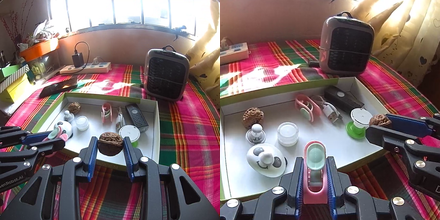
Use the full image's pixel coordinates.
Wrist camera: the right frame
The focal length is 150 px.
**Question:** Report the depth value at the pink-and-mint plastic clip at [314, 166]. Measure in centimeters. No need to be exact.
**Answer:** Depth: 10 cm.

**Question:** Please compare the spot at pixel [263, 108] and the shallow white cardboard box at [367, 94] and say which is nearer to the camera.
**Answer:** The spot at pixel [263, 108], by the look of it.

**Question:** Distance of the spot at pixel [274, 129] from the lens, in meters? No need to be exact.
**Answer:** That's 0.19 m.

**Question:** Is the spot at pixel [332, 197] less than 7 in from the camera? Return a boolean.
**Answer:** True

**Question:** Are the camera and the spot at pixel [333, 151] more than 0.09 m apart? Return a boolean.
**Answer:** True

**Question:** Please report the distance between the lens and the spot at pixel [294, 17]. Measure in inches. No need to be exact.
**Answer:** Its depth is about 18 in.

